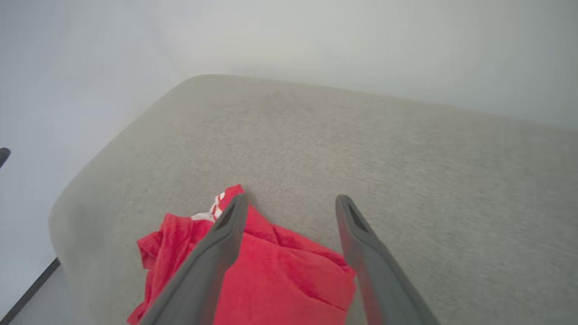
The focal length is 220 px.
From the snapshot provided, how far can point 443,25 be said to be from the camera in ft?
1.162

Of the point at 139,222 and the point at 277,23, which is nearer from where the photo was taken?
the point at 139,222

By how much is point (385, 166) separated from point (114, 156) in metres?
0.516

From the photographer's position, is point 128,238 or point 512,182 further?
point 128,238

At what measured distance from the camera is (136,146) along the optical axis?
1.498 ft

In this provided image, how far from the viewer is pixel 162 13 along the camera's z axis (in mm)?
726

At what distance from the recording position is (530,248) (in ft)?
0.585

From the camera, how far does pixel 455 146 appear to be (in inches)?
10.22

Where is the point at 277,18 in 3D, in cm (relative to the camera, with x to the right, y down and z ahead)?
(-2.4, -32.2, 50.1)

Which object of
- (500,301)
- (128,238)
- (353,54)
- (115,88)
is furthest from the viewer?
(115,88)

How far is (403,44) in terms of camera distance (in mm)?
405

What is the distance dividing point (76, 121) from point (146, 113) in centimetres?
34.4

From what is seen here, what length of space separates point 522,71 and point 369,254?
46.9 cm

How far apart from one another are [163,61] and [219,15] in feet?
1.641

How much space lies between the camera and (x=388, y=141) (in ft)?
0.938

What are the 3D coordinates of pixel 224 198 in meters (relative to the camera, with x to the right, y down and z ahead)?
(-0.075, 0.043, 0.264)

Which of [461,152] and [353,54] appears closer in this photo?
[461,152]

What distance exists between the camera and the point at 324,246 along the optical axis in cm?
22.2

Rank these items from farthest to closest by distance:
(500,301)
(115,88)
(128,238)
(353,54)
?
(115,88) → (353,54) → (128,238) → (500,301)

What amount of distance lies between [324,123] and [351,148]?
66 millimetres

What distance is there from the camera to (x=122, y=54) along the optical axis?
30.89 inches

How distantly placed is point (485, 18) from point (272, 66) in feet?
1.504

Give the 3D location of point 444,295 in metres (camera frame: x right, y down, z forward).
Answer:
(0.125, 0.107, 0.175)
